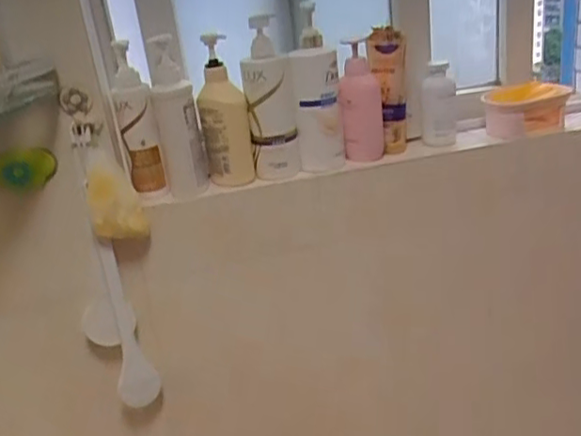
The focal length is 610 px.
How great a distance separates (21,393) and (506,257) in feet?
3.055

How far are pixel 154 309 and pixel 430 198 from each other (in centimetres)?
51.5

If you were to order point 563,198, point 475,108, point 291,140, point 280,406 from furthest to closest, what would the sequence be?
point 280,406, point 563,198, point 475,108, point 291,140

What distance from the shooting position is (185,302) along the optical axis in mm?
1044

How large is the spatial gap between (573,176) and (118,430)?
36.06 inches

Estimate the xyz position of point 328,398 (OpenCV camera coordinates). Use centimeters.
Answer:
(8.4, 40.0, 135.8)

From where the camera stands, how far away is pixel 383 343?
1.347 meters

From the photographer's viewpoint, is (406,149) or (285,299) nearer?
(406,149)

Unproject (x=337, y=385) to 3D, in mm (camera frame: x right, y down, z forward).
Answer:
(102, 369, 1352)

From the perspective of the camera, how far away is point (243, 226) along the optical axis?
0.973 meters

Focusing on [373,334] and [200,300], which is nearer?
[200,300]

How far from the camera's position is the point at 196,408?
45.10 inches

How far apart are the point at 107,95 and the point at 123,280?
11.61 inches

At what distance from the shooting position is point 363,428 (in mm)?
1428

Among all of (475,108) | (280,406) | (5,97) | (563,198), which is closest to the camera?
(5,97)

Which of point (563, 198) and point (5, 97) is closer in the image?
point (5, 97)

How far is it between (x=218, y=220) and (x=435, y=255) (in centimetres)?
49.4

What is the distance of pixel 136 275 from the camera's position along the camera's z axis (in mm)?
971

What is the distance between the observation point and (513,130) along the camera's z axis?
0.969 m

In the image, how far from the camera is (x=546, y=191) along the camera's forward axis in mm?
1115

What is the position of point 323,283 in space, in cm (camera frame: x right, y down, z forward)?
(6.2, 12.2, 114.8)

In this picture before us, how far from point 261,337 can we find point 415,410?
0.497 meters

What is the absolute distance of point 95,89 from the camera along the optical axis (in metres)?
0.813
